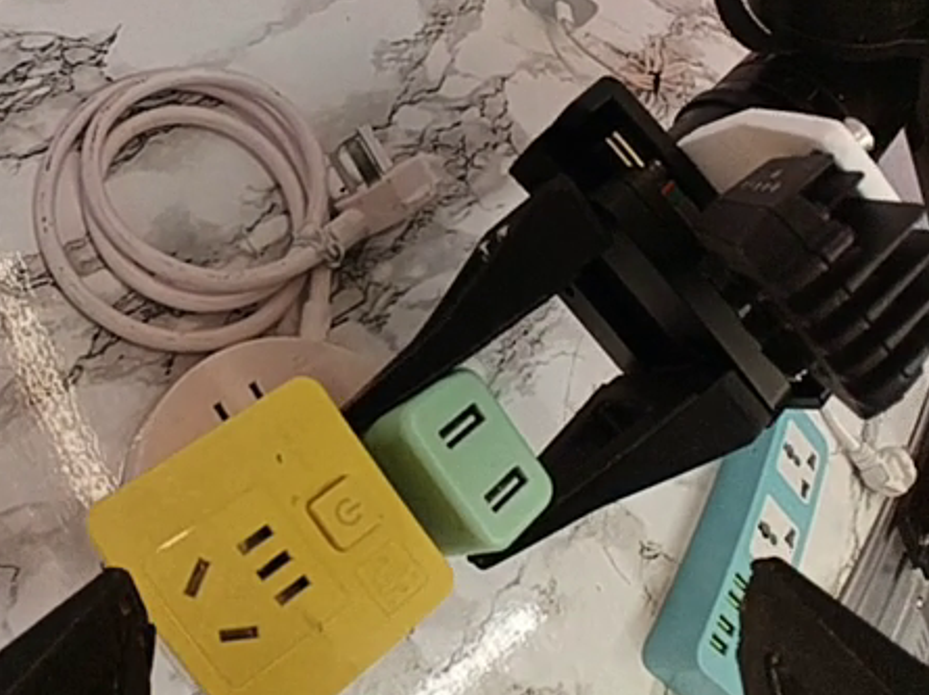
From the camera's view, to catch the plug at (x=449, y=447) before it topples sideways into the adapter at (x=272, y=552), put the support on its left or right side?

left

Which horizontal direction in the image must a gripper holding the adapter go to deliver it to the plug, left or right?

right

